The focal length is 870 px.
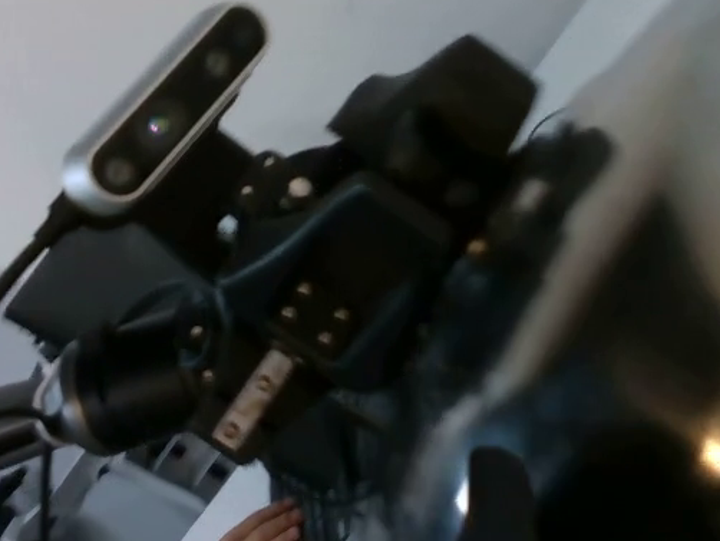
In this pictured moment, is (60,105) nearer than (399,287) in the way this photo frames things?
No

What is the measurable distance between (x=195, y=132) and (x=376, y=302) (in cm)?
10.6

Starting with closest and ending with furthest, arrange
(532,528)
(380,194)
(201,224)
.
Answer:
(532,528) → (380,194) → (201,224)

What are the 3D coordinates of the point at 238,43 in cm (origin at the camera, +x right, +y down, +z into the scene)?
(-4.2, -7.9, 30.4)

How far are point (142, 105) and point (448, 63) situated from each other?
112mm

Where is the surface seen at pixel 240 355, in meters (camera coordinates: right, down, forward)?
(-0.035, 0.025, 0.253)

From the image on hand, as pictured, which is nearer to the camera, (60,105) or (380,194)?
(380,194)

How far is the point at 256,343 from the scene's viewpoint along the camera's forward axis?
9.83 inches

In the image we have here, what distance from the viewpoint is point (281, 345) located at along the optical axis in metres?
0.235

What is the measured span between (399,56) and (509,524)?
1268mm

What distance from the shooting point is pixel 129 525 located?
8.544 feet

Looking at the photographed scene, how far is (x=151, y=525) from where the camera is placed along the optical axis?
2.615 meters

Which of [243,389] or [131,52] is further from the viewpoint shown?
[131,52]

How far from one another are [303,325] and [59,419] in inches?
7.89

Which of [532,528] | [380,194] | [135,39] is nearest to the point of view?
[532,528]

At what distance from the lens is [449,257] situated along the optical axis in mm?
205

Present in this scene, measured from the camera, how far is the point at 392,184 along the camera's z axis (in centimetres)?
22.2

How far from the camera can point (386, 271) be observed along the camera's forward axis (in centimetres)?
21.1

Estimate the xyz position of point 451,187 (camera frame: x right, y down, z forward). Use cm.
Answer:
(2.3, -2.1, 21.7)

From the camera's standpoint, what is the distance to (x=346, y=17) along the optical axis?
1.272 meters

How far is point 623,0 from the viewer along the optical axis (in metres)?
1.180

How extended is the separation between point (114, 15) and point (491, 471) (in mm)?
1203

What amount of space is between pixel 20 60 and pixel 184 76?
1.018 m
